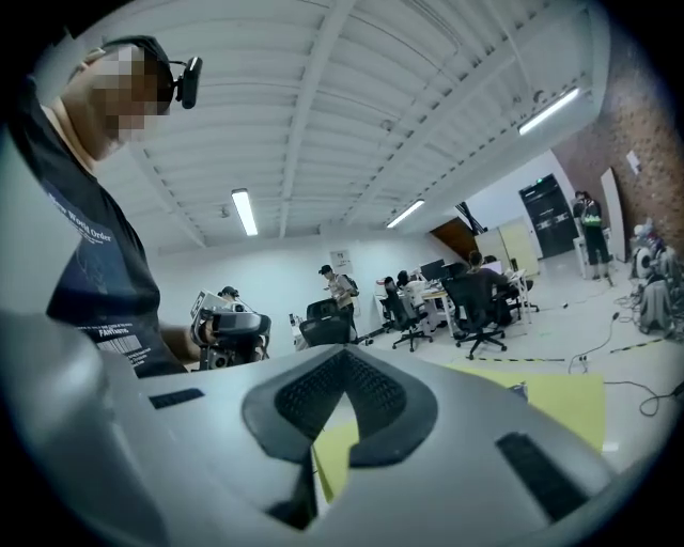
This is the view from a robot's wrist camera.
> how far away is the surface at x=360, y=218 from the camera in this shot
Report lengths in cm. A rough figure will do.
416 cm.
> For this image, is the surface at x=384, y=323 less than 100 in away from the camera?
No.
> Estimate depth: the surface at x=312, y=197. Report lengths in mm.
2796 mm.
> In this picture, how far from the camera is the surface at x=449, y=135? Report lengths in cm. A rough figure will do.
175 cm.
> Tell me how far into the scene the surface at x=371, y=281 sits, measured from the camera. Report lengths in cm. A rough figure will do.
404 cm.
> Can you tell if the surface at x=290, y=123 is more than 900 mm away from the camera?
Yes.
